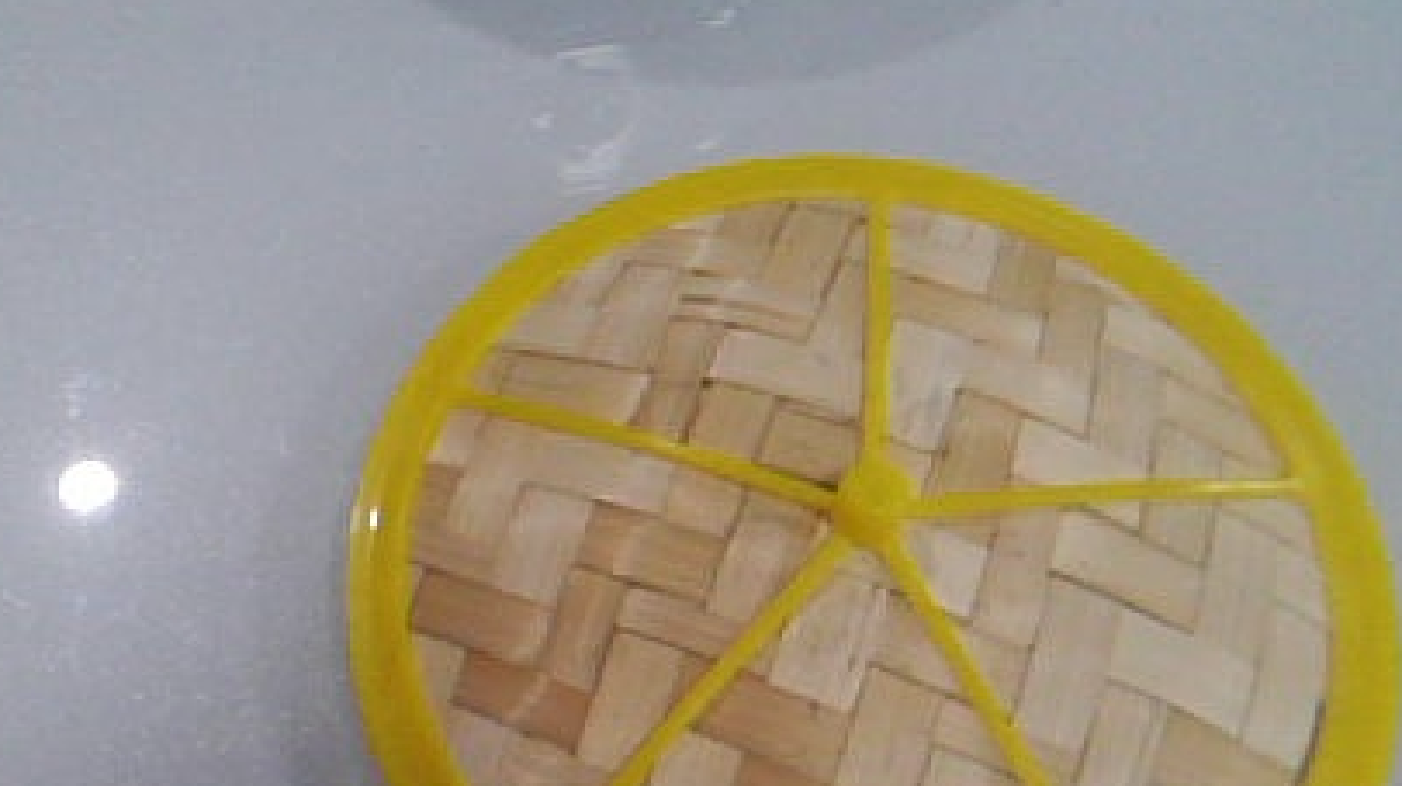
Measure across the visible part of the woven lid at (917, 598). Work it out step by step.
True span ≈ 22.0 cm
Endpoints: (353, 651), (1384, 555)
Span in the image = √((1384 − 353)² + (651 − 555)²) = 1035 px
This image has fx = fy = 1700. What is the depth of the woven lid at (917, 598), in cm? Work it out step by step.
Distance from the camera = focal length × true span / span in the image = 1700 × 22.0 / 1035 = 36.1 cm
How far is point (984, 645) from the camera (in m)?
0.339
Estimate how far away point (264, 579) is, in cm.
39.4
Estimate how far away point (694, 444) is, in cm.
36.4
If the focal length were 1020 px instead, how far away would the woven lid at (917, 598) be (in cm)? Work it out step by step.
Distance from the camera = focal length × true span / span in the image = 1020 × 22.0 / 1035 = 21.7 cm
